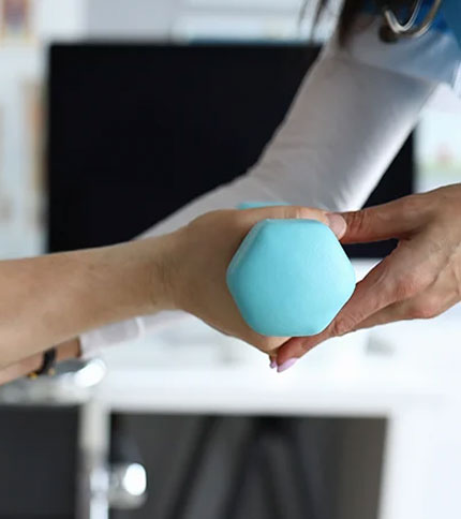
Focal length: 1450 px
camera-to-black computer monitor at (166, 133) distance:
2.12 m
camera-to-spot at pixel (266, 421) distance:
2.12 m
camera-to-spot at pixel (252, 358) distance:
1.90 m
